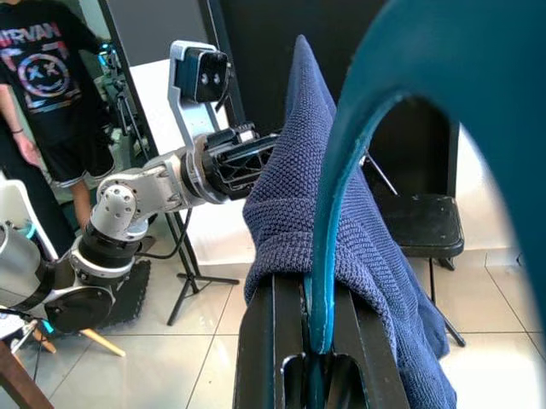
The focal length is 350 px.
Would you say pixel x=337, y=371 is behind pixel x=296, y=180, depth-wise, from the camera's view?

Nope.

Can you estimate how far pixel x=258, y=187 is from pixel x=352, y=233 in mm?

~36 mm.

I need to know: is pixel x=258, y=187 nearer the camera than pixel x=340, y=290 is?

Nope.

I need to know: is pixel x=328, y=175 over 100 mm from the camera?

Nope.

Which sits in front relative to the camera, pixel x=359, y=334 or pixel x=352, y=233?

Pixel x=359, y=334.

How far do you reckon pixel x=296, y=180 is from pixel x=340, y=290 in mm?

~40 mm.

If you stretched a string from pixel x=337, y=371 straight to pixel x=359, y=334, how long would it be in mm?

~8 mm.

